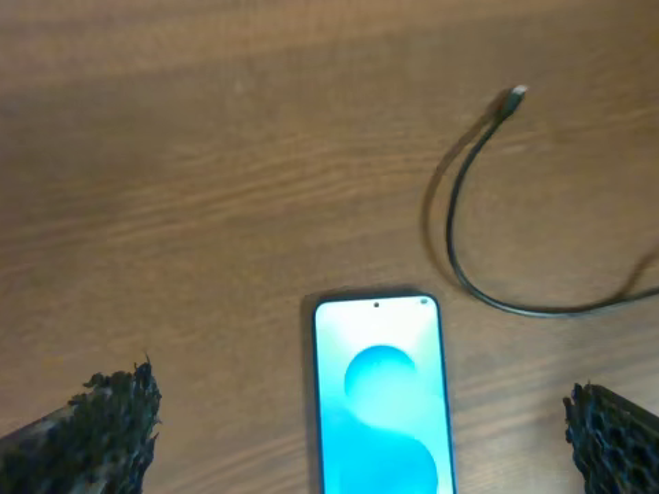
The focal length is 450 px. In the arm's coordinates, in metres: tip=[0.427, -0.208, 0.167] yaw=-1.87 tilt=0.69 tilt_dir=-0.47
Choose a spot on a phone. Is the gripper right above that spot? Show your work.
Phone: pixel (378, 345)
Going straight down, the gripper lands at: (329, 368)
Gap right in the image: about 0.028 m
Gap up in the image: about 0.014 m
Image right, in the arm's axes = (cos(yaw), sin(yaw)) = (cos(-1.87), sin(-1.87)) = (-0.295, -0.956)
Image up, in the arm's axes = (-sin(yaw), cos(yaw)) = (0.956, -0.295)
Move = gap right * image right + gap up * image up = 0.028 * (-0.295, -0.956) + 0.014 * (0.956, -0.295) = (0.005, -0.031) m
New position = tip + move = (0.427, -0.208) + (0.005, -0.031) = (0.432, -0.239) m
Distance to move = sqrt(0.005^2 + (-0.031)^2) = 0.031 m
Lined up (within 0.02 m)? 0.031 >= 0.02, so no
